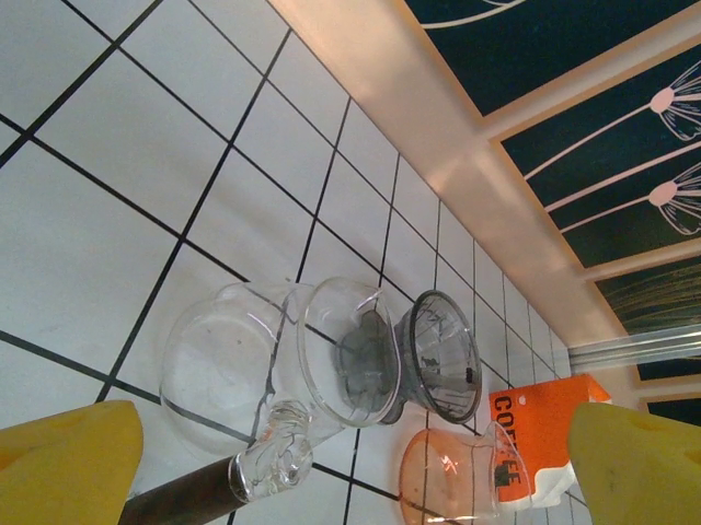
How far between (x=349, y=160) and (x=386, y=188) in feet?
0.210

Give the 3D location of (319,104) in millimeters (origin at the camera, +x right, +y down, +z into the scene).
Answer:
(-31, -171, 461)

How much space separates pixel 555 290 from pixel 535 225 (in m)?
0.179

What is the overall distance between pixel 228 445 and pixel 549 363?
0.675 meters

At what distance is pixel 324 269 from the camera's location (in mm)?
388

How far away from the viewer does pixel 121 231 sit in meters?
0.257

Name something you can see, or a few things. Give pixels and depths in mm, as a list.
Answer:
- carafe (253,362): 301 mm

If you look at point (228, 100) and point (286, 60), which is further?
point (286, 60)

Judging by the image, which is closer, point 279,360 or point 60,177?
point 60,177

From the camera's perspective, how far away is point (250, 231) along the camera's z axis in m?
0.335

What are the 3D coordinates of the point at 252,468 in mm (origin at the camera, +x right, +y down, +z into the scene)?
(-38, 81, 171)

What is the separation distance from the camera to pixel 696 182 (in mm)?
544

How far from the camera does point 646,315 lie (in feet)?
2.579

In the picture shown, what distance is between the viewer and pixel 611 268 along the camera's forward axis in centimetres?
69.7

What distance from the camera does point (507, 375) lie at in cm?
62.0

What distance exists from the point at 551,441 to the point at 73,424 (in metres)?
0.506

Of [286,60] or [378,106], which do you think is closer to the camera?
[286,60]

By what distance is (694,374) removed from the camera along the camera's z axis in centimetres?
77.9
